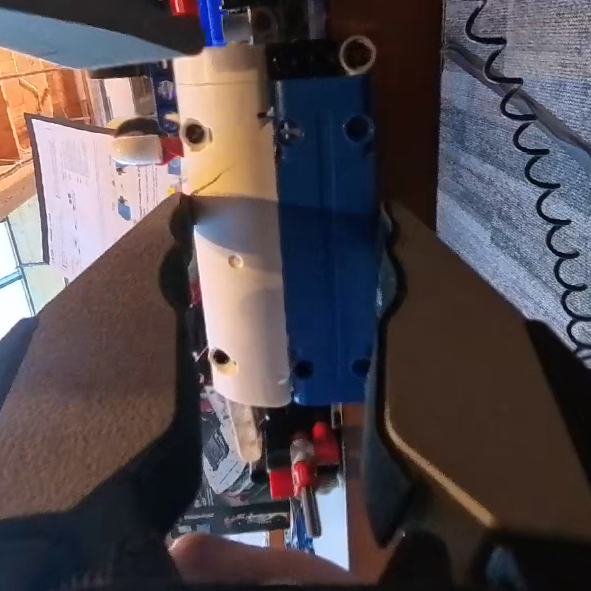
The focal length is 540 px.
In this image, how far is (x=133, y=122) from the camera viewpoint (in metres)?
0.152

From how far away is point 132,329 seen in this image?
0.090 metres

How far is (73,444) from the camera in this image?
73 mm

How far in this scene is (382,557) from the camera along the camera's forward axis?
0.737ft

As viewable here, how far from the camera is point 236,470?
3.459 feet

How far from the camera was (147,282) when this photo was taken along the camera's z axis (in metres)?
0.099

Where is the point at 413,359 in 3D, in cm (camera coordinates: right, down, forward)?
(1.8, 0.9, 8.6)

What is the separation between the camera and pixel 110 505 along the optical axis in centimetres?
6.7

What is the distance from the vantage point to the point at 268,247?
137mm

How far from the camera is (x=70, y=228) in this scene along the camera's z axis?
0.941m
